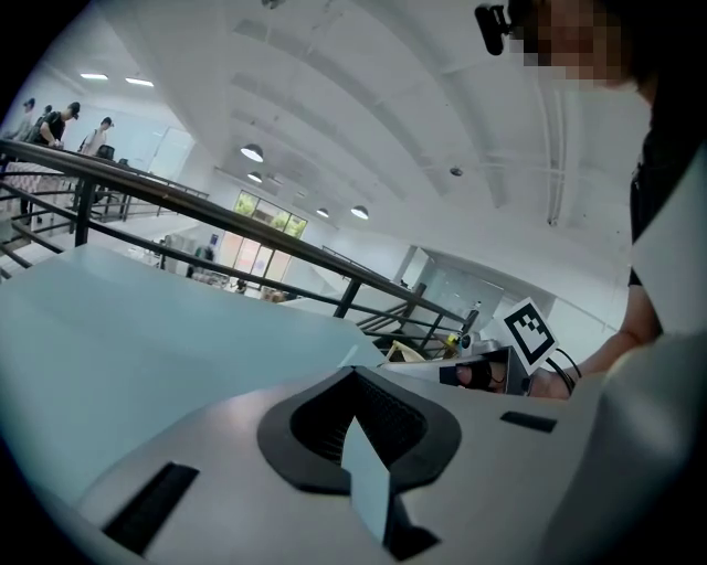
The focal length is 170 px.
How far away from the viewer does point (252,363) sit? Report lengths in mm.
It's about 329 millimetres away.
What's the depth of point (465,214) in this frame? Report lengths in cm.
The depth is 354.0 centimetres.
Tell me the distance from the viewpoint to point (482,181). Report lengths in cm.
Depth: 256.6 centimetres.
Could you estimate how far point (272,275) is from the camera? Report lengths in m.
Around 8.032 metres.
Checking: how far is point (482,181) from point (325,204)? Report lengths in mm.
About 5672 millimetres, straight-line.
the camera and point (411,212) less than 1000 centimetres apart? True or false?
True.
